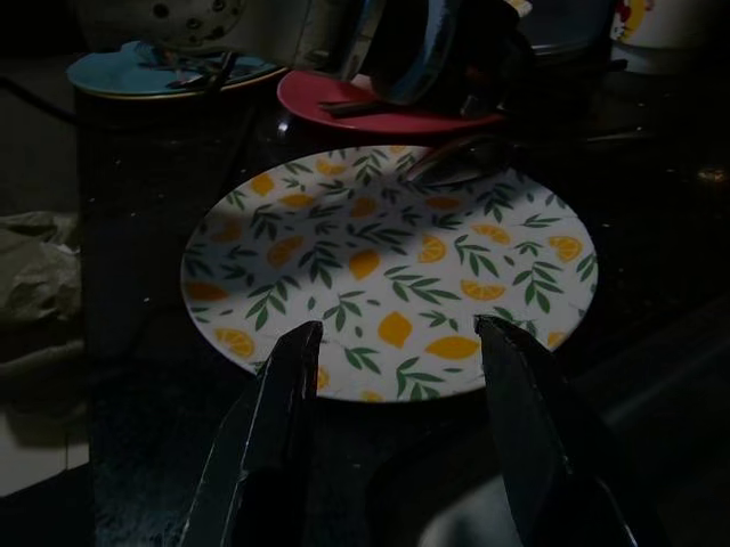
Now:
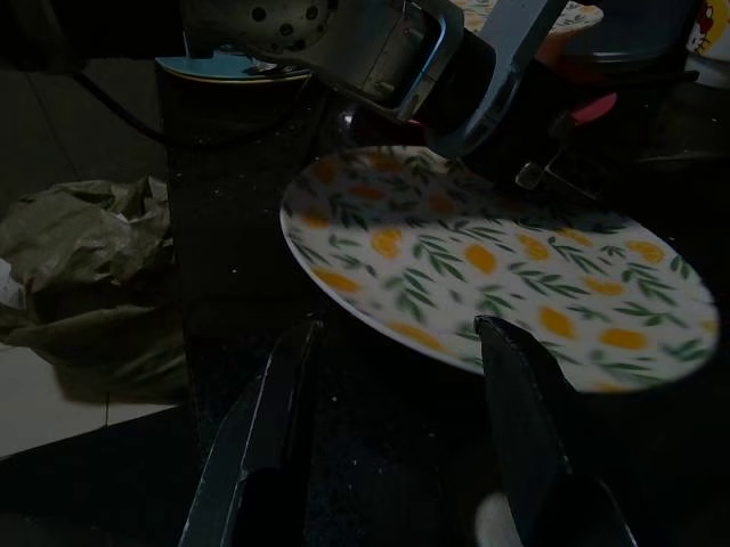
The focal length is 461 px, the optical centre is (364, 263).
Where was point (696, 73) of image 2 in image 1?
[624, 61]
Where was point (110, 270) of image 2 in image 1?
[54, 305]
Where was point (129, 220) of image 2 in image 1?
[73, 251]
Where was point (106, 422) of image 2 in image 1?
[66, 466]
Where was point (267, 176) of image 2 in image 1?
[189, 193]
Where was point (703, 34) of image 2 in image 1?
[623, 23]
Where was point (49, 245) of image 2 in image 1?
out of view
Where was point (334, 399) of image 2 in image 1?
hidden
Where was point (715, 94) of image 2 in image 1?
[642, 80]
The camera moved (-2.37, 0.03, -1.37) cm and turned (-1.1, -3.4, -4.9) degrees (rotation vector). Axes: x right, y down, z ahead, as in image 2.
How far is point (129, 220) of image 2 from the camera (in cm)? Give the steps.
In image 1: (73, 251)
Lens distortion: small
Corrected for the turn = (73, 251) rotated by (1.1, 3.4, 4.9) degrees = (112, 220)
Shift in x = 112 - 129 = -17 px
Pixels from centre = 112 - 364 = -252 px
Depth = (focal length · move right - pixels from centre · move ahead) / shift = (461 · (-2.37) - (-252) · (-1.37)) / (-17) = (-1092.57 - 345.24) / (-17) = -1437.81 / (-17) = 84.6 cm
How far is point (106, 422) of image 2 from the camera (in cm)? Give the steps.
In image 1: (66, 466)
Lens distortion: small
Corrected for the turn = (66, 466) rotated by (1.1, 3.4, 4.9) degrees = (90, 425)
Shift in x = 90 - 106 = -16 px
Pixels from centre = 90 - 364 = -274 px
Depth = (focal length · move right - pixels from centre · move ahead) / shift = (461 · (-2.37) - (-274) · (-1.37)) / (-16) = (-1092.57 - 375.38) / (-16) = -1467.95 / (-16) = 91.7 cm
